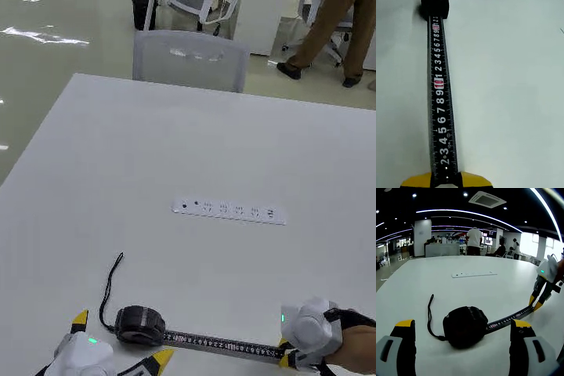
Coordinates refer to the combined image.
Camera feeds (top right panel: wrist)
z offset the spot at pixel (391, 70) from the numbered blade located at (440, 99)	28 mm
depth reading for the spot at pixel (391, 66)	157 mm
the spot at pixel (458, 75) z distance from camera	162 mm
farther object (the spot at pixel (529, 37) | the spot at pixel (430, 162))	the spot at pixel (529, 37)
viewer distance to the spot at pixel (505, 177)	122 mm
